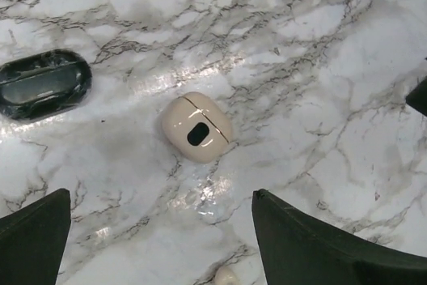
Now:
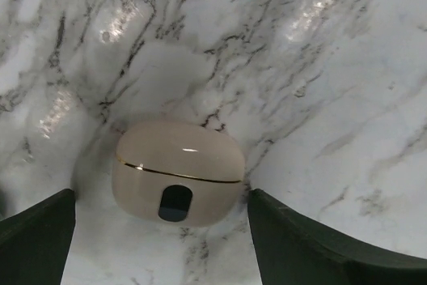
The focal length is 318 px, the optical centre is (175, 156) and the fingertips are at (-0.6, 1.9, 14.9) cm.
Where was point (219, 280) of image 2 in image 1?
[171, 223]
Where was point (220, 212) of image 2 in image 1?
[211, 154]
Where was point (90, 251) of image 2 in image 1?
[109, 155]
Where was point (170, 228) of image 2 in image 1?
[167, 165]
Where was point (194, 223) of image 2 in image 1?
[199, 154]
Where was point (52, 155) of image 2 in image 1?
[137, 84]
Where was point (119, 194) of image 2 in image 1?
[172, 116]
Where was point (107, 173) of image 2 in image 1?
[157, 112]
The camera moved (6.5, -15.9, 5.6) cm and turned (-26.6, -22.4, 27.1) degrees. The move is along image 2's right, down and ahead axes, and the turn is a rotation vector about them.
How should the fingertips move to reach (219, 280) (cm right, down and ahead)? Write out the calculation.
In image 1: (171, 223)
Lens distortion: small
With the camera's turn undone = (171, 223) rotated by (26.6, 22.4, -27.1) degrees = (298, 37)
Disparity in y = 37 - 280 = -243 px
Pixels from centre = 37 - 156 = -119 px
Depth = (focal length * move down - pixels from centre * move ahead) / disparity = (318 * (-15.9) - (-119) * 5.6) / (-243) = (-5056.2 - (-666.4)) / (-243) = -4389.8 / (-243) = 18.1 cm
Right of the camera = (x - centre x) * depth / focal length = (219 - 175) * 18.1 / 318 = 2.5 cm
Down from the camera = (y - centre y) * depth / focal length = (280 - 156) * 18.1 / 318 = 7.1 cm
Offset = (right, down, depth) - fingertips = (2.5, 7.1, 18.1) - (-0.6, 1.9, 14.9) = (3.1, 5.2, 3.2) cm
Would closing now pinch that exact spot? no
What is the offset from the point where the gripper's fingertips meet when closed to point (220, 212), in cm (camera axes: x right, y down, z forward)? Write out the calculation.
In image 1: (211, 154)
Lens distortion: small
With the camera's turn undone = (211, 154) rotated by (26.6, 22.4, -27.1) degrees = (315, -71)
Disparity in y = -71 - 212 = -283 px
Pixels from centre = -71 - 156 = -227 px
Depth = (focal length * move down - pixels from centre * move ahead) / disparity = (318 * (-15.9) - (-227) * 5.6) / (-283) = (-5056.2 - (-1271.2)) / (-283) = -3785 / (-283) = 13.4 cm
Right of the camera = (x - centre x) * depth / focal length = (220 - 175) * 13.4 / 318 = 1.9 cm
Down from the camera = (y - centre y) * depth / focal length = (212 - 156) * 13.4 / 318 = 2.4 cm
Offset = (right, down, depth) - fingertips = (1.9, 2.4, 13.4) - (-0.6, 1.9, 14.9) = (2.5, 0.5, -1.5) cm
Would closing now pinch that exact spot? maybe
